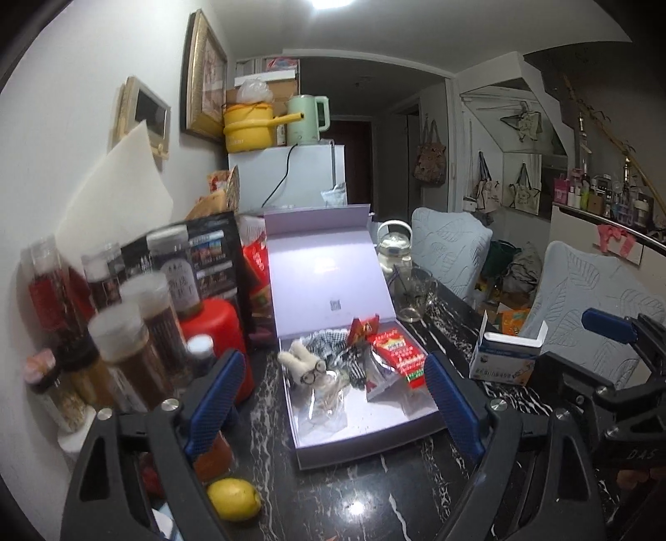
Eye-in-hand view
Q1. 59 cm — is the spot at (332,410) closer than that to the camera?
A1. Yes.

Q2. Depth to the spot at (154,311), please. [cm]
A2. 21.1 cm.

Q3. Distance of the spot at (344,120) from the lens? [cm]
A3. 341.3 cm.

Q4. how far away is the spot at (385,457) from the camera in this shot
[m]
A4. 0.267 m.

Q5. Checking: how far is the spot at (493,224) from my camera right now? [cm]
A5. 202.8 cm.

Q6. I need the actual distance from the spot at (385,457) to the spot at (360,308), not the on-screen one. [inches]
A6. 10.7 in.

